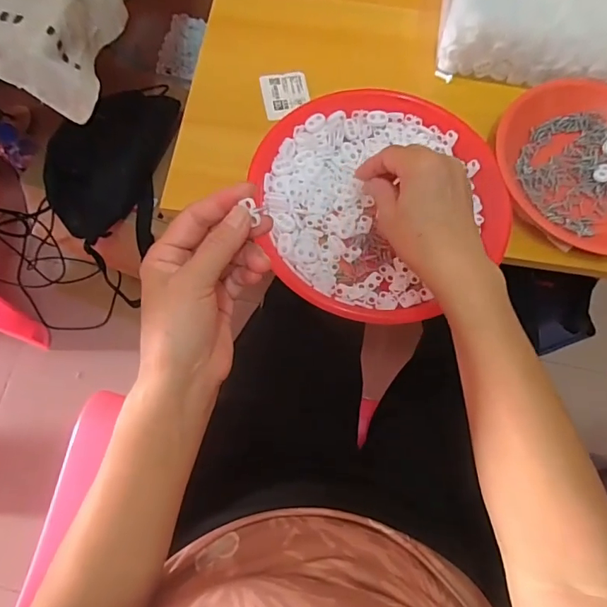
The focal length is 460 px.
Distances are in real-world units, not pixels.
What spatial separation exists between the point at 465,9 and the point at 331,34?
0.155 metres

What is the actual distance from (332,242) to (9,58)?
0.404 meters

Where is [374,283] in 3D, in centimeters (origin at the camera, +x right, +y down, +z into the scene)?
(6.4, -1.8, 43.0)

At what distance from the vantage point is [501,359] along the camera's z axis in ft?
1.028

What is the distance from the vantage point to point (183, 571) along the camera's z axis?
35.6 centimetres

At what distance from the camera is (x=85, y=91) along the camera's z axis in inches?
21.03

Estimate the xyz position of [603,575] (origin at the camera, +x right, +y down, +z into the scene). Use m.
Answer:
(0.177, 0.161, 0.273)

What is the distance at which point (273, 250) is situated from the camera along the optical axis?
1.376 feet

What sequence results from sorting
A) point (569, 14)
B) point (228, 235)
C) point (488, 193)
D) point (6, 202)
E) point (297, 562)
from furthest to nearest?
point (6, 202) > point (569, 14) > point (488, 193) > point (297, 562) > point (228, 235)

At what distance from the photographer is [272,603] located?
29.0 cm

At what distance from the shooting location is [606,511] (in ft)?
0.953

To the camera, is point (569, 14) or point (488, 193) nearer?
point (488, 193)

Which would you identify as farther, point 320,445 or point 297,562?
point 320,445

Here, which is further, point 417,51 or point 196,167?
point 417,51

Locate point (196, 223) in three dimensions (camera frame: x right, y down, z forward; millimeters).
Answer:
(-69, -50, 297)

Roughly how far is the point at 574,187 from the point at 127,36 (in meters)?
0.945

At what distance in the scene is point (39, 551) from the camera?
1.174ft

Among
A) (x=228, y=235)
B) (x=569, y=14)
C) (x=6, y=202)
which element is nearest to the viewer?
(x=228, y=235)

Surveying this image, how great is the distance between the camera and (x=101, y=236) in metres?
0.709

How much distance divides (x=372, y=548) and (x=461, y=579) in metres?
0.083

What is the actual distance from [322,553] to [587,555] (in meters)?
0.172

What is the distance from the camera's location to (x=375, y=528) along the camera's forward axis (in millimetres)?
366

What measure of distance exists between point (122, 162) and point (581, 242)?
60.5cm
